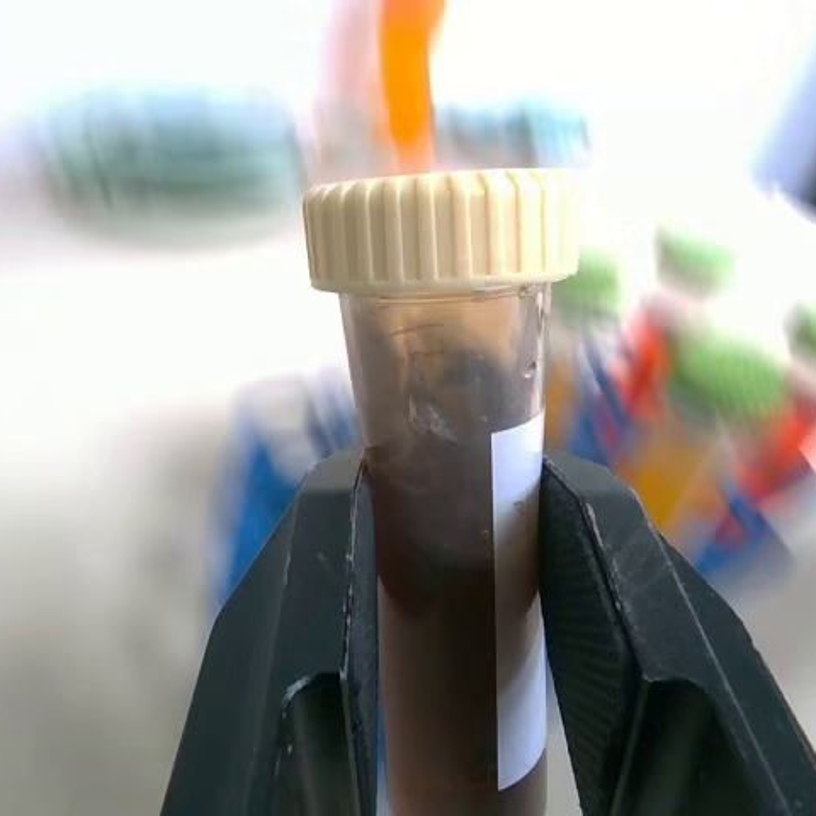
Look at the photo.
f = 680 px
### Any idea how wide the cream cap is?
Approx. 12 mm.

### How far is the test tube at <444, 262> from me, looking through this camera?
Approx. 74 mm.

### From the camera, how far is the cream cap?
Approx. 72 mm.

